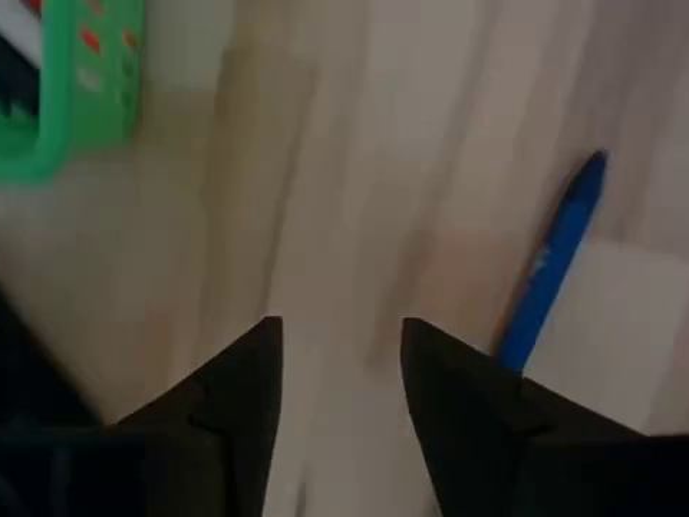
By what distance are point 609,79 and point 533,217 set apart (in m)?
0.04

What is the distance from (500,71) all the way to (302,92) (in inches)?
1.98

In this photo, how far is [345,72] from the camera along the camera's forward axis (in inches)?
4.71

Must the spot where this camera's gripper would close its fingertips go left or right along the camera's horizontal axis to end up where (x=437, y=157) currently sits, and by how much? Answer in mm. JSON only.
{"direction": "right", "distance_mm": 22}

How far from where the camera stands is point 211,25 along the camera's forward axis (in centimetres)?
11.8

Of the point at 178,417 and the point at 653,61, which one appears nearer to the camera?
the point at 178,417

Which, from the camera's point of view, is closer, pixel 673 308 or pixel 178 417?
pixel 178 417

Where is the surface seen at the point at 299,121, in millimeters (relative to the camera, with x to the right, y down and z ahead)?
(-12, -36, 122)

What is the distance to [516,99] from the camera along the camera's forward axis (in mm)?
121

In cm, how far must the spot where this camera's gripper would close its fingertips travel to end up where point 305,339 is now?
2.5

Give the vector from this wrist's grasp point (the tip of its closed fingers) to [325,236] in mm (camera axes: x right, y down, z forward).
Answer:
(-7, -26, 16)

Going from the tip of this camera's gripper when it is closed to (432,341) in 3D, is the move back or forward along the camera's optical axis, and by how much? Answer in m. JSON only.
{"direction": "back", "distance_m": 0.018}

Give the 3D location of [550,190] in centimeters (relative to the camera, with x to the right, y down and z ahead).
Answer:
(5.3, -1.8, 12.5)

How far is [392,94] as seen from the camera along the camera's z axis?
121 millimetres

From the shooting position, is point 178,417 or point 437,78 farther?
point 437,78

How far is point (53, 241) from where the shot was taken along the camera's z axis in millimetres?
126

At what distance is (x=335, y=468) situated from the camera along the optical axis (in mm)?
137

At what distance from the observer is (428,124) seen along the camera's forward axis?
0.400 feet

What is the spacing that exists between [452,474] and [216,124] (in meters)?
0.10

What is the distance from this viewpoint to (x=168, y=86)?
12.0 cm

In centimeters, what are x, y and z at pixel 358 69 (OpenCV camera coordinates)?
(0.3, -4.8, 12.0)

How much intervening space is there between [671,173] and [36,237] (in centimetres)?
17.2

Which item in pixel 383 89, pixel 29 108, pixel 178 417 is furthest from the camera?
pixel 383 89

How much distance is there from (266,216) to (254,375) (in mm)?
60

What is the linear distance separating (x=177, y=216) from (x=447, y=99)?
78mm

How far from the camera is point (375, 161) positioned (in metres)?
0.12

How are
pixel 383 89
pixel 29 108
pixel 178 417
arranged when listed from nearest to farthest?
1. pixel 178 417
2. pixel 29 108
3. pixel 383 89
